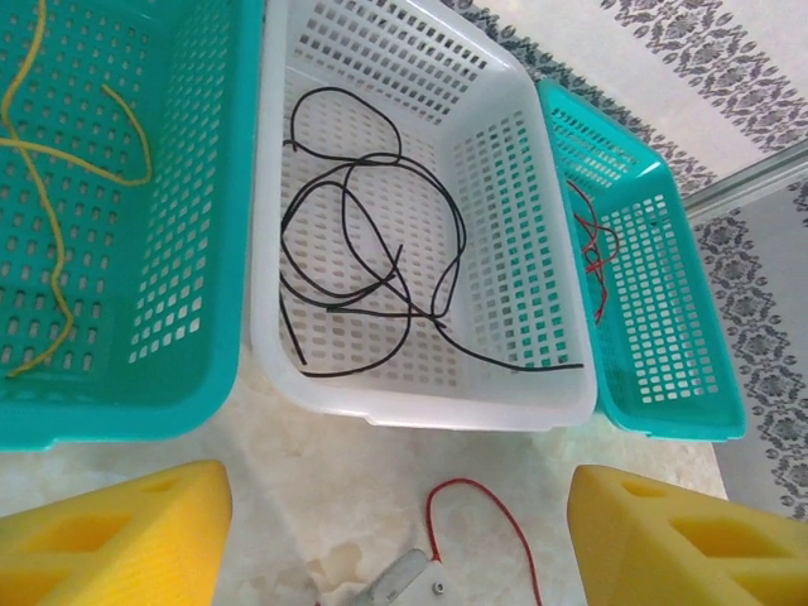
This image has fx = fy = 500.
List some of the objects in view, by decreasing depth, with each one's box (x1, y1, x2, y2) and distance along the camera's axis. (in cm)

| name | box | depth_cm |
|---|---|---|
| red wire | [567, 181, 620, 324] | 65.6 |
| teal plastic basket | [539, 81, 745, 442] | 56.6 |
| white plastic basket | [250, 0, 597, 431] | 49.3 |
| black wire | [280, 87, 583, 377] | 42.0 |
| teal plastic basket | [0, 0, 264, 449] | 27.7 |

